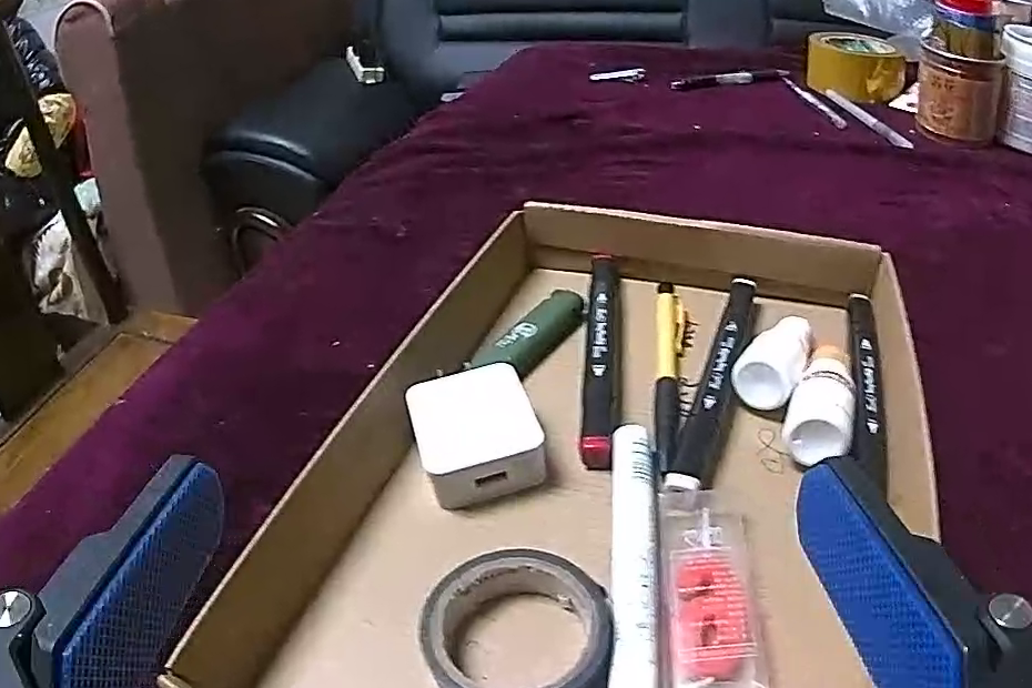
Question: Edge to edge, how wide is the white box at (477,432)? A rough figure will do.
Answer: The white box at (477,432) has a width of 0.04 metres.

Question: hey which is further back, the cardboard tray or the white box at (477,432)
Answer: Between the white box at (477,432) and the cardboard tray, the one that lies farther from the camera is the white box.

